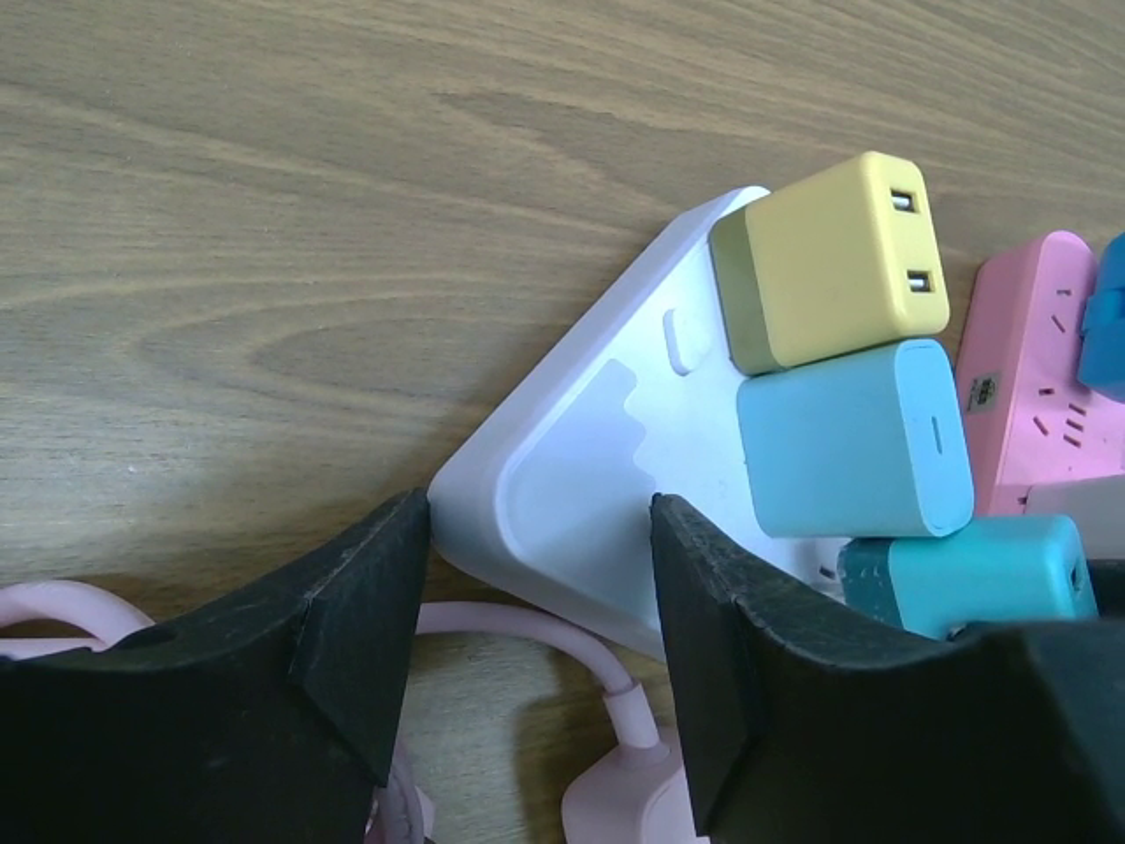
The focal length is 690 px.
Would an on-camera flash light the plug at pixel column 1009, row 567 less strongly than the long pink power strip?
No.
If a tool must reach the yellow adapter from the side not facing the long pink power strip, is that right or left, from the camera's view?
Left.
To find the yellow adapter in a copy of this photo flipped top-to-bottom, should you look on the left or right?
Right.
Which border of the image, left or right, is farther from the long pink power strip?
Left.
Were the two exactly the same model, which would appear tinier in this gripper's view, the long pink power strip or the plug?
The long pink power strip.
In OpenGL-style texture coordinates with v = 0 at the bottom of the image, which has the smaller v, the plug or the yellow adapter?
The plug.
